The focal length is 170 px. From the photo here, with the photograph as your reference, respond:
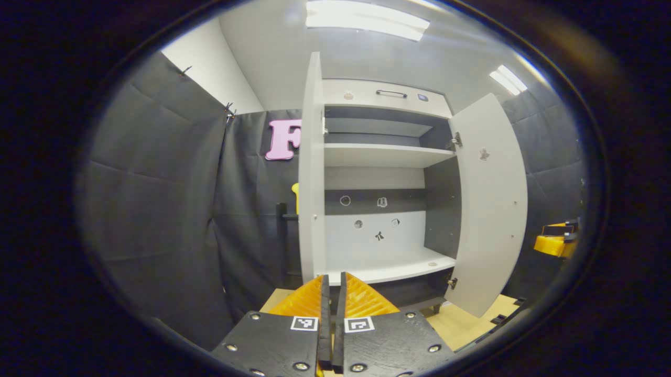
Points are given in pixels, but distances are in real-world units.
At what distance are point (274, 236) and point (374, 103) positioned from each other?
276mm

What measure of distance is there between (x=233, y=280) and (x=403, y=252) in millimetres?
327

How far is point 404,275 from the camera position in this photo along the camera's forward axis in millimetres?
141

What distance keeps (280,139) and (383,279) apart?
296mm

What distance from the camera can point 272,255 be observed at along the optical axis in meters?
0.274

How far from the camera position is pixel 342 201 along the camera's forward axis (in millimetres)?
214

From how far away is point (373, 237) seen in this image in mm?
215

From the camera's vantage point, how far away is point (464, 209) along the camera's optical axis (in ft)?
0.460

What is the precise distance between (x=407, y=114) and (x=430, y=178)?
0.109 meters

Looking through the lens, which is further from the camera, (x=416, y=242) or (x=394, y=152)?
(x=416, y=242)

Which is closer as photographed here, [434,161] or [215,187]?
[434,161]

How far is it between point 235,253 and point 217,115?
32.2 cm

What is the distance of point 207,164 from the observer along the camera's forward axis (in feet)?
0.812

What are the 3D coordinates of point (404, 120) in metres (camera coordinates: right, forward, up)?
(0.085, 0.173, 0.099)

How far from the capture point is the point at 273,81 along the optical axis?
1.760ft

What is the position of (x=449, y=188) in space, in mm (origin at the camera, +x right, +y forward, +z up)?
(139, 169, 4)

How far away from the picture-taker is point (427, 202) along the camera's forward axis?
8.68 inches

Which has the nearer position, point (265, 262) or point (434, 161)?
point (434, 161)

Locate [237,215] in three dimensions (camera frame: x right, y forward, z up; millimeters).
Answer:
(-177, 266, -50)

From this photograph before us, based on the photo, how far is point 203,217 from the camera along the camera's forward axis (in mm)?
247

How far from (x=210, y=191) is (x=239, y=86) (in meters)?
0.531
